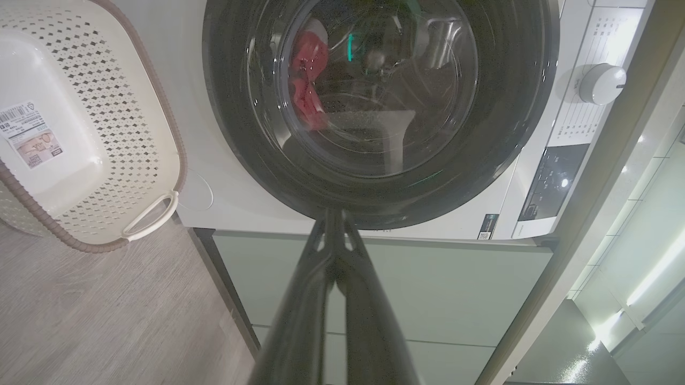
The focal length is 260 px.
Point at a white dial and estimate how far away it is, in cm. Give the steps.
Position in the image: (599, 83)
Opposite edges: (596, 104), (607, 63)
Size in pixels = √((607 − 596)² + (104 − 63)²) = 42 px
True size ≈ 5.7 cm
Distance from the camera = focal length × true size / size in pixels = 260 × 5.7 / 42 = 35.3 cm
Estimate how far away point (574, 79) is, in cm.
37.6
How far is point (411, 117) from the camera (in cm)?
47.4
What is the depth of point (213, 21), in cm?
36.2
